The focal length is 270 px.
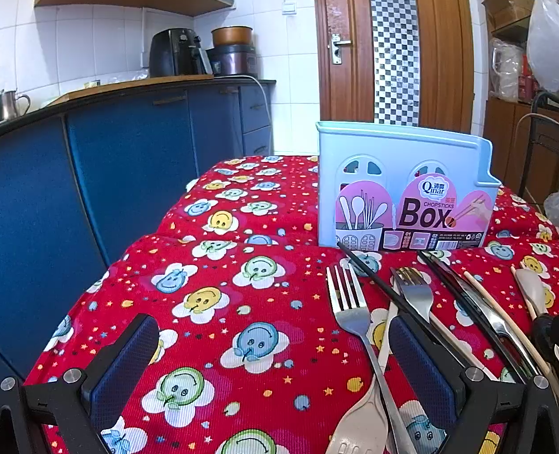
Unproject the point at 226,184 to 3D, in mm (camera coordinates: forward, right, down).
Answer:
(397, -79, -63)

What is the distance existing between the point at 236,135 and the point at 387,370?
1.180m

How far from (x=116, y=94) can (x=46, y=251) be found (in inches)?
15.89

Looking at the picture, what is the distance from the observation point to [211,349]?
0.498 ft

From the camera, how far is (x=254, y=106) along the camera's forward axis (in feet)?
4.230

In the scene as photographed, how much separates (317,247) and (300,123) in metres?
1.412

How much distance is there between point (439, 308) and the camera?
167 millimetres

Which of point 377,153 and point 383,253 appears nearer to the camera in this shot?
point 377,153

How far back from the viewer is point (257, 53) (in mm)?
1370

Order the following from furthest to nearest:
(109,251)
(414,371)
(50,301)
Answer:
(109,251), (50,301), (414,371)

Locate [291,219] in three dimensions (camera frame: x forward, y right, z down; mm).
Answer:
(305, 14, -8)

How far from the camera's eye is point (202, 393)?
12.4 cm

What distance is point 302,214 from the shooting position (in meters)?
0.309

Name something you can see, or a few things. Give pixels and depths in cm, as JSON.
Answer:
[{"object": "cream plastic fork", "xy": [353, 430], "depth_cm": 9.9}]

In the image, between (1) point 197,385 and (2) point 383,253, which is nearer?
(1) point 197,385

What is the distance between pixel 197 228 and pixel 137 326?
0.212 metres

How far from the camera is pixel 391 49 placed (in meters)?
1.131

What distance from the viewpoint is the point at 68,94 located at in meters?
0.394
